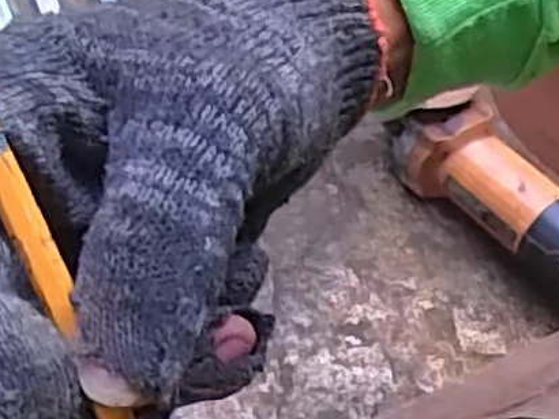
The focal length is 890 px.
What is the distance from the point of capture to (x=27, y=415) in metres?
0.165

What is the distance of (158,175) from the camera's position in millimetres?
177

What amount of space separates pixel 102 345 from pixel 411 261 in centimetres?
52.0

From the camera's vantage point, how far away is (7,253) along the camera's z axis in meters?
0.175

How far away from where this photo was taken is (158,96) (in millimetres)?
183

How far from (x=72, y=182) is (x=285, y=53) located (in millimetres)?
56

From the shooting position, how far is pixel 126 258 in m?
0.172

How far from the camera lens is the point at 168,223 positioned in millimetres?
174

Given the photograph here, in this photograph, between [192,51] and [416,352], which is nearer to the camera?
[192,51]

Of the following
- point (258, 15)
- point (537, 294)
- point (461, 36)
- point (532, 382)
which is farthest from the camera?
point (537, 294)

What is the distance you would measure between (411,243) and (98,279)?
20.76 inches

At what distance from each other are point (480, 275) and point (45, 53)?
528 millimetres

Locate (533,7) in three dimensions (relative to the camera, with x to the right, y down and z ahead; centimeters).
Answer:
(7.6, -6.0, 26.9)

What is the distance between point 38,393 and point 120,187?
0.142 ft

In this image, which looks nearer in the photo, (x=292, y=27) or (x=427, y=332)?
(x=292, y=27)

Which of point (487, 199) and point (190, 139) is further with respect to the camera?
point (487, 199)

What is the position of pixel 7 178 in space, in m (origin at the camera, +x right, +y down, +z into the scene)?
(-0.054, -0.006, 0.174)

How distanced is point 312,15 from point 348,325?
1.410 feet

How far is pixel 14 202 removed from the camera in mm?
175

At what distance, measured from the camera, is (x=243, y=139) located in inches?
7.17

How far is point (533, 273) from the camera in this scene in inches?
26.89

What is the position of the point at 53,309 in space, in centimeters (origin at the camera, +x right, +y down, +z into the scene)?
(-4.5, 2.0, 17.8)

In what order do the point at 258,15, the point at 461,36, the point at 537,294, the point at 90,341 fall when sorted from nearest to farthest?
the point at 90,341 → the point at 258,15 → the point at 461,36 → the point at 537,294
